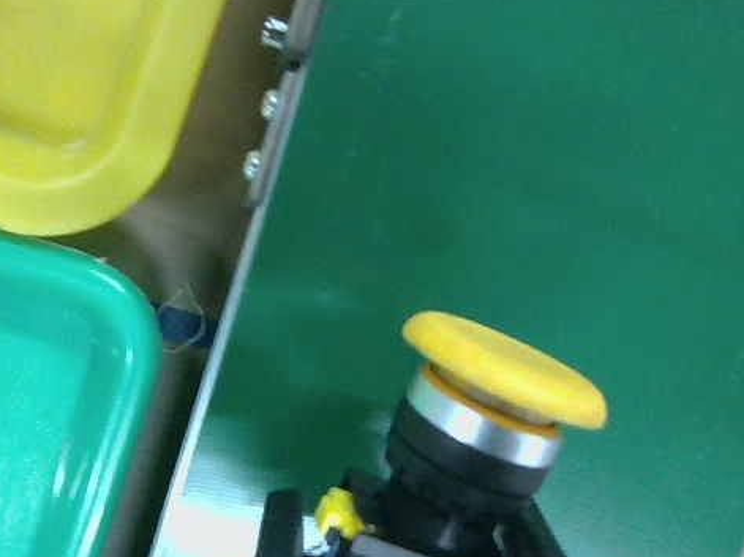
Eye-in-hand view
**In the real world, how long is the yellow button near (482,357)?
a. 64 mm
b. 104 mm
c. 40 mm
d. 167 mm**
c. 40 mm

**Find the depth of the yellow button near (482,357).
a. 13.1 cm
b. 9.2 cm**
a. 13.1 cm

